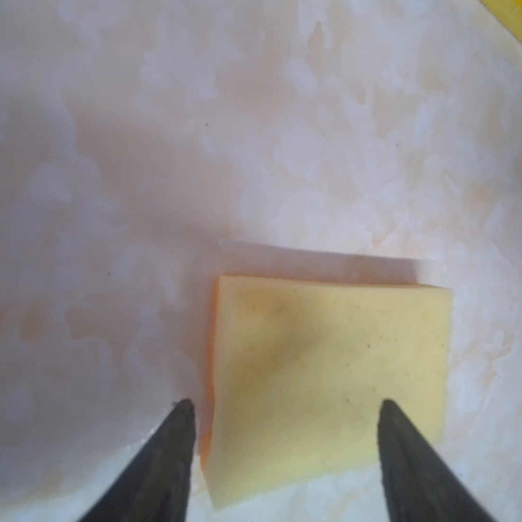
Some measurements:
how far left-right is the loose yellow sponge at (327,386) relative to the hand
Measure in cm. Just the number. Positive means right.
1.8
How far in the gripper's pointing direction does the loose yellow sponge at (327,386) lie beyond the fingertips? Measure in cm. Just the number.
2.4
